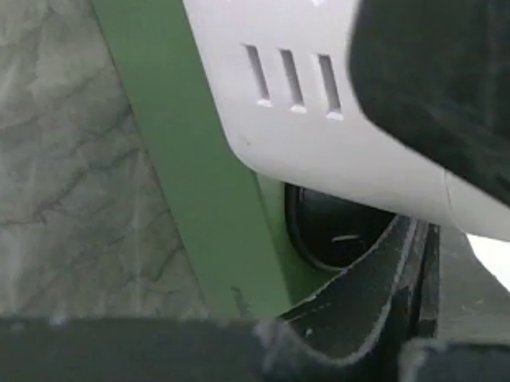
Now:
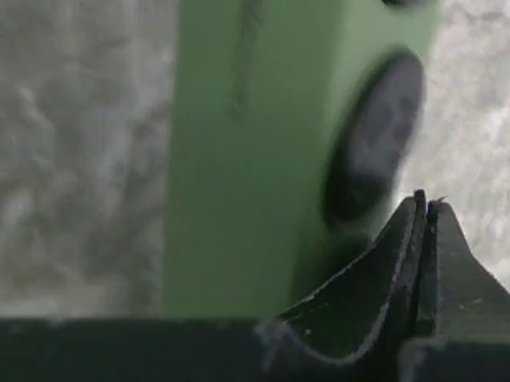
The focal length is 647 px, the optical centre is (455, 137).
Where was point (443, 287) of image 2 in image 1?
on the gripper
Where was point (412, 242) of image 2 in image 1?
on the gripper
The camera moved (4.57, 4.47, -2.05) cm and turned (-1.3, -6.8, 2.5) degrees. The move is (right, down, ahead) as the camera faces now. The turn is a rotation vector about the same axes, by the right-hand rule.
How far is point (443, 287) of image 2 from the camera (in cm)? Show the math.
Same point in image 1: it moves with the camera, so can't triangulate
Estimated depth ~ 9.2 cm
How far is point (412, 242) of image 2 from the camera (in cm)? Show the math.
Same point in image 1: it moves with the camera, so can't triangulate
Estimated depth ~ 11.4 cm
